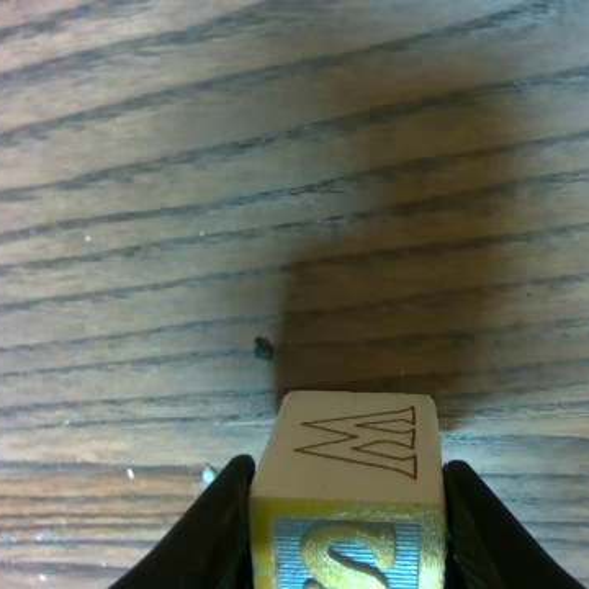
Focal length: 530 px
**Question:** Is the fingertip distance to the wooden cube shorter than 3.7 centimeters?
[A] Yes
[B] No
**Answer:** [A]

